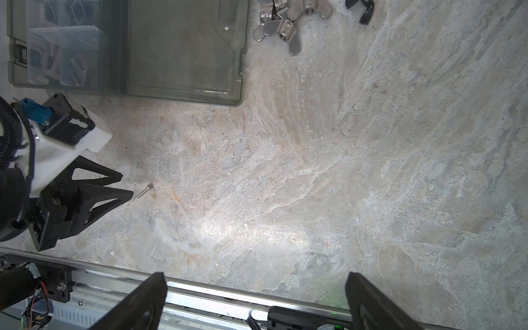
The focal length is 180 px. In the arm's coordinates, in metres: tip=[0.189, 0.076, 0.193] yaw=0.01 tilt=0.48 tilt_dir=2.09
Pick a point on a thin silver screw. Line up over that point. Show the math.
Thin silver screw: pixel (149, 186)
Spot straight below the gripper: (284, 205)
Gap right in the image ≈ -0.235 m
Gap up in the image ≈ 0.021 m
Image right, in the arm's axes = (cos(yaw), sin(yaw)) = (cos(0.01), sin(0.01)) = (1.000, 0.010)
Image up, in the arm's axes = (-sin(yaw), cos(yaw)) = (-0.010, 1.000)
Move = gap right * image right + gap up * image up = -0.235 * (1.000, 0.010) + 0.021 * (-0.010, 1.000) = (-0.235, 0.019) m
Goal = tip + move = (0.189, 0.076) + (-0.235, 0.019) = (-0.046, 0.095) m
Length of the move = sqrt((-0.235)^2 + 0.019^2) = 0.236 m
Lined up before the move (within 0.02 m)? 0.236 >= 0.02, so no
